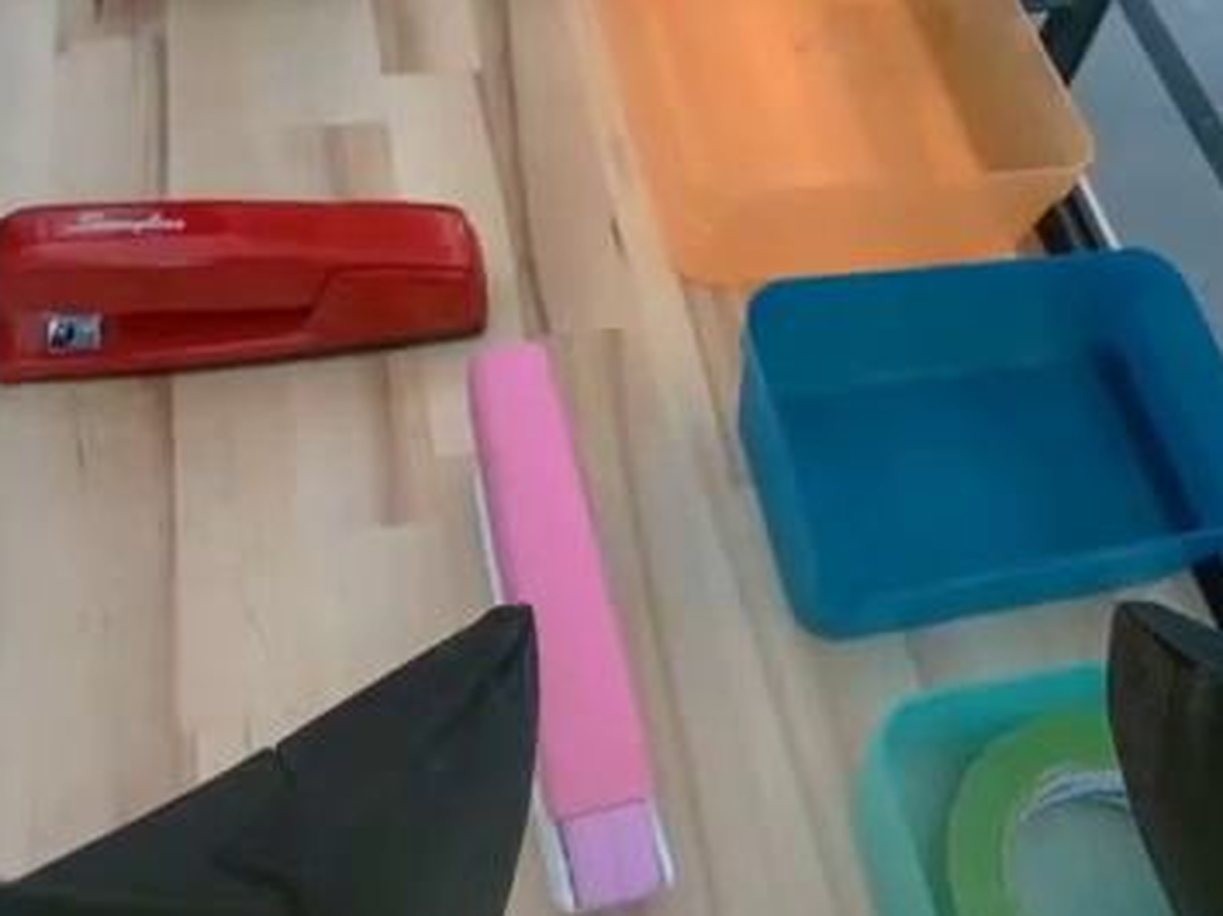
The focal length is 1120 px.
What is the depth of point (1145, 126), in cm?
188.3
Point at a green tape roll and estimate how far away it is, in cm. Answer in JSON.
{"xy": [1041, 765], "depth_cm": 38.4}
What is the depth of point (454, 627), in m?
0.400
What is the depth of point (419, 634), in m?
0.396
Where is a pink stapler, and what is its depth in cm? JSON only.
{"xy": [606, 845], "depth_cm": 33.0}
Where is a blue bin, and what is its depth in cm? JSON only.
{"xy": [1010, 454], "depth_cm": 47.2}
